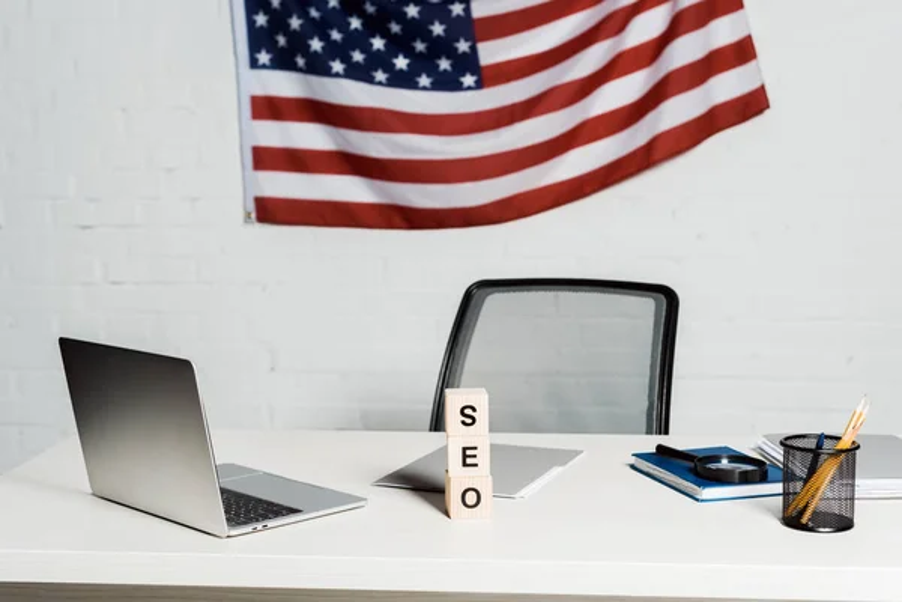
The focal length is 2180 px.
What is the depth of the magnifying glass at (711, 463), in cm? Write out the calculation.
Edge pixels: (655, 452), (767, 466)
True span across the line of sight ≈ 13.9 cm
Span in pixels = √((767 − 655)² + (466 − 452)²) = 113 px
Depth = focal length × true span / span in pixels = 2180 × 13.9 / 113 = 268.2 cm
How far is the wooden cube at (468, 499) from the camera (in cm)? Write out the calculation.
Edge pixels: (444, 496), (492, 496)
True span across the line of sight ≈ 5.6 cm
Span in pixels = 492 − 444 = 48 px
Depth = focal length × true span / span in pixels = 2180 × 5.6 / 48 = 254.3 cm
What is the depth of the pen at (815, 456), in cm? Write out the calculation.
Edge pixels: (823, 432), (809, 479)
True span across the line of sight ≈ 5.5 cm
Span in pixels = √((823 − 809)² + (479 − 432)²) = 49 px
Depth = focal length × true span / span in pixels = 2180 × 5.5 / 49 = 244.7 cm
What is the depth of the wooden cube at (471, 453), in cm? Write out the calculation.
Edge pixels: (446, 455), (490, 455)
True span across the line of sight ≈ 5.1 cm
Span in pixels = 490 − 446 = 44 px
Depth = focal length × true span / span in pixels = 2180 × 5.1 / 44 = 252.7 cm
